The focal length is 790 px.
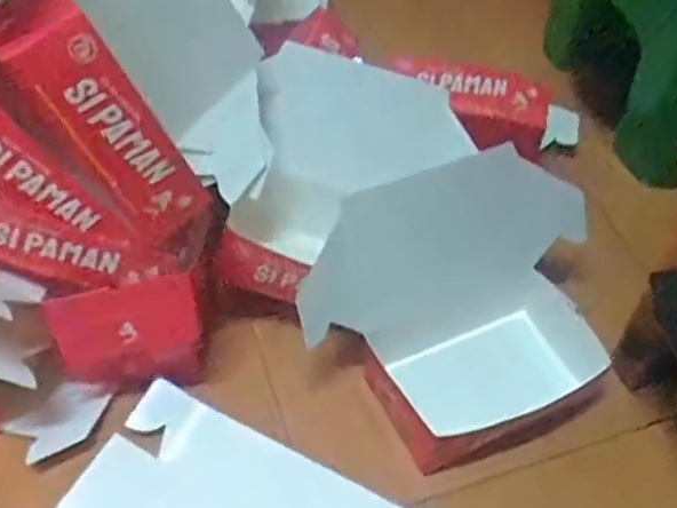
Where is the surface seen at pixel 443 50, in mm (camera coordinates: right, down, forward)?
(155, -300, 1175)

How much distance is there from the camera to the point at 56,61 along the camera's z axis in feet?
1.659

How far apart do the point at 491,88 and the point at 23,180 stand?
18.37 inches

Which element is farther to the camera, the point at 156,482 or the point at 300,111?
the point at 300,111

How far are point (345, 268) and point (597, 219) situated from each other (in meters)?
0.347

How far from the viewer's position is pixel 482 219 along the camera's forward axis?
71.2 centimetres

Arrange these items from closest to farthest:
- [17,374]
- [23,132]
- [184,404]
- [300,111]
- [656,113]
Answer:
1. [23,132]
2. [17,374]
3. [184,404]
4. [300,111]
5. [656,113]

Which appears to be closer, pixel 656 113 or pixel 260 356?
pixel 260 356

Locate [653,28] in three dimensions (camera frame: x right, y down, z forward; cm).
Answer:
(32.1, -23.0, 81.2)

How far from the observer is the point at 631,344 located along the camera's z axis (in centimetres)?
69.6

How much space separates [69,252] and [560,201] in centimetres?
42.2

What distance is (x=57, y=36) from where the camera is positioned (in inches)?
19.72

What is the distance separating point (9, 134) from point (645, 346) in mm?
525

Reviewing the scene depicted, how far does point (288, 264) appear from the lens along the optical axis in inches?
26.88

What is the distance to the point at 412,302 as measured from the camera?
70.4cm

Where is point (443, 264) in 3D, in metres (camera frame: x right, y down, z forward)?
(0.094, 0.010, 0.711)

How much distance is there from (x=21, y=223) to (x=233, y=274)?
19.0cm

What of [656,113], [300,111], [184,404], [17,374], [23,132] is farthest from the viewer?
[656,113]

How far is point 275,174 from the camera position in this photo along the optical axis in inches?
30.66

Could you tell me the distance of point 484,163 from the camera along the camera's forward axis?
0.697 m

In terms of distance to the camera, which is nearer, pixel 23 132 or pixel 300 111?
pixel 23 132

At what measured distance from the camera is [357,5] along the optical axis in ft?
4.070

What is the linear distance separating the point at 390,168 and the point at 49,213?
334 mm
